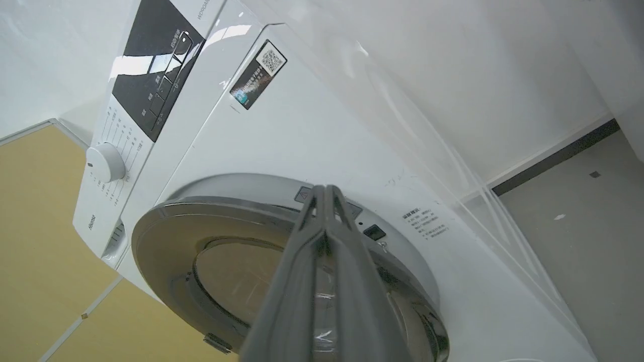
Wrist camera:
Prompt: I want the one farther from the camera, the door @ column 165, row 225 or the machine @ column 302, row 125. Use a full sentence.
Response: Of the door @ column 165, row 225 and the machine @ column 302, row 125, the more distant from the viewpoint is the door.

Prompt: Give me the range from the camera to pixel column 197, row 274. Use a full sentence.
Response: Pixel column 197, row 274 lies at roughly 0.429 metres from the camera.

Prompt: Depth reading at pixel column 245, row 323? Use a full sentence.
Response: The camera sees pixel column 245, row 323 at a depth of 0.507 metres.

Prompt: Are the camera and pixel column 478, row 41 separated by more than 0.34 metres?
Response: Yes.

